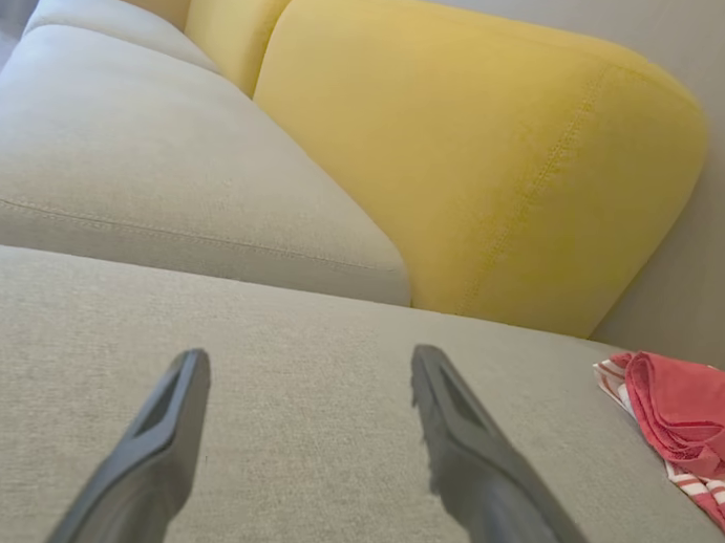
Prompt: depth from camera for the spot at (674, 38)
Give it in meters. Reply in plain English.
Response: 0.87 m from the camera.

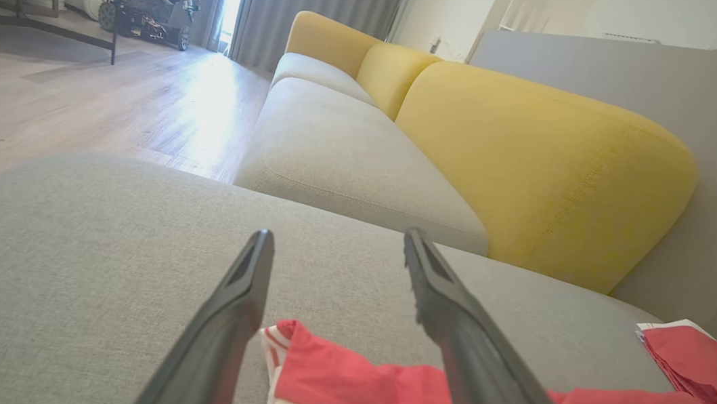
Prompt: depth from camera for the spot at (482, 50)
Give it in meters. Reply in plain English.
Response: 1.77 m from the camera.

